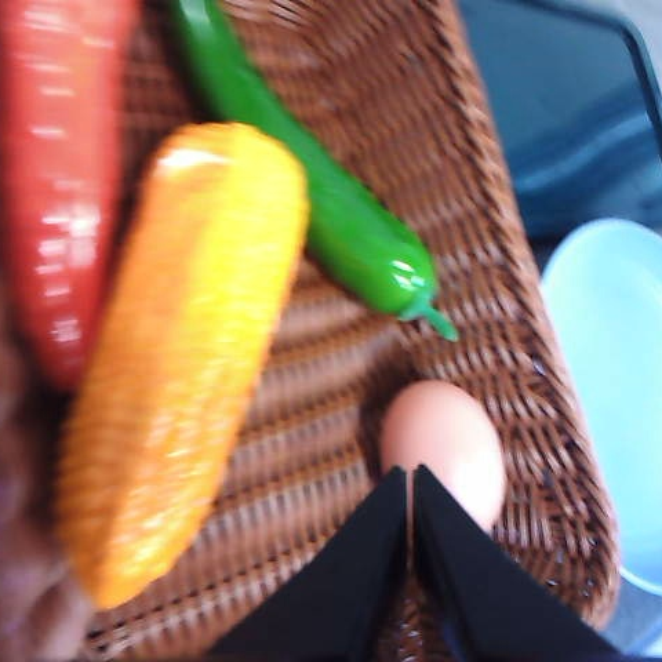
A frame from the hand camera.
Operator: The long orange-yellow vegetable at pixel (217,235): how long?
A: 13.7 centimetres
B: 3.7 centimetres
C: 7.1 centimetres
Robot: A
